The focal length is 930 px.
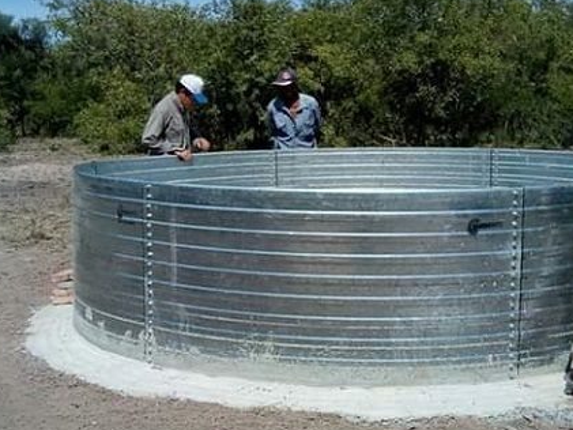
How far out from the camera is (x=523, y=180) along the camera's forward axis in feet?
26.7

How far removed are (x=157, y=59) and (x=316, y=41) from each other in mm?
4509

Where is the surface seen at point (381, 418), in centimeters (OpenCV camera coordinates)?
(46, 97, 441)

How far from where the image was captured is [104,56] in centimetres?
2276

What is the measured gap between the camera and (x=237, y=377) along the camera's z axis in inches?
195

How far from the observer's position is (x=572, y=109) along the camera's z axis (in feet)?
56.4

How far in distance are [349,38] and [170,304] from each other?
12.5m

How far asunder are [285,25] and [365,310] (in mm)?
13265

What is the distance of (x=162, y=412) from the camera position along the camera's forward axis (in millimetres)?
4552

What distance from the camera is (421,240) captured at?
15.4 ft

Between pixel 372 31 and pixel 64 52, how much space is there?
1318 cm

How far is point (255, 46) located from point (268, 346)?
1290 centimetres

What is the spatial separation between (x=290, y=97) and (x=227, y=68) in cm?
897

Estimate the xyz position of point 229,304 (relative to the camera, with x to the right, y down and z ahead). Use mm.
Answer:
(-300, 470, 4896)

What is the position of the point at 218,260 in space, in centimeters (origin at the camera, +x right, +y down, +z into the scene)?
(-36, 24, 490)

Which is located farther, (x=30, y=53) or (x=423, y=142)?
(x=30, y=53)

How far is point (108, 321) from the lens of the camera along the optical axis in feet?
18.0

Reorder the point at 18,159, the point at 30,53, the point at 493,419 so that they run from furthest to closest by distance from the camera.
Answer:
the point at 30,53 > the point at 18,159 > the point at 493,419

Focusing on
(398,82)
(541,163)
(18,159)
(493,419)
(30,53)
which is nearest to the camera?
(493,419)

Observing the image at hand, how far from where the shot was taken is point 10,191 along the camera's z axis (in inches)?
582

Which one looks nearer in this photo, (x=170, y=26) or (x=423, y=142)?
(x=423, y=142)

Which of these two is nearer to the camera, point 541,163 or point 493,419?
point 493,419

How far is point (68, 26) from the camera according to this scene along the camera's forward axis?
25501 mm
